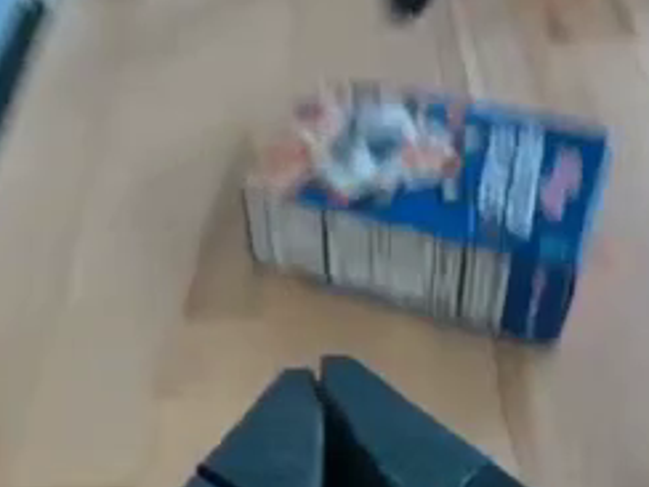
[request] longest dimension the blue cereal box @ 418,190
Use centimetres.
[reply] About 11.8 centimetres
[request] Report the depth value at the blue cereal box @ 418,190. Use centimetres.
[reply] About 30.3 centimetres
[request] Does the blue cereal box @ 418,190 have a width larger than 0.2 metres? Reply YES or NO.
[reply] NO
